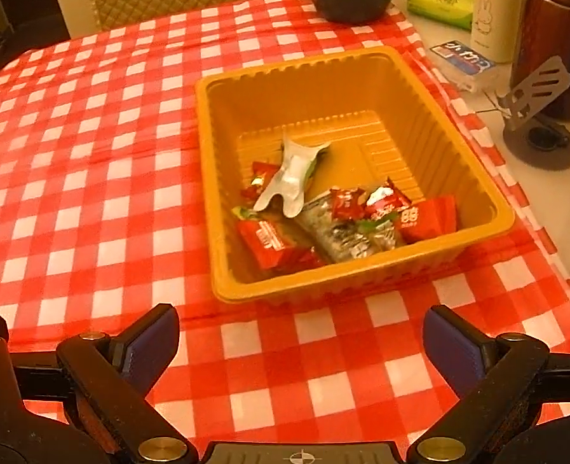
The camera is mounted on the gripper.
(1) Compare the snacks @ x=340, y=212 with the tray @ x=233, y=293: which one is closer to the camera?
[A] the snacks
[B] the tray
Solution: B
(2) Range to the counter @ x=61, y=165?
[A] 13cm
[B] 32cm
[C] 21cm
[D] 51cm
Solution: D
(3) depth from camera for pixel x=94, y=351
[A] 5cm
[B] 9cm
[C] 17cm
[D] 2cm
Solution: B
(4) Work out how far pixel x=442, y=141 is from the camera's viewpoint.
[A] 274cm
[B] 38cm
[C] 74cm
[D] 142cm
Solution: B
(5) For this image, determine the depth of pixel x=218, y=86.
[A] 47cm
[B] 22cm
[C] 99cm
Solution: A
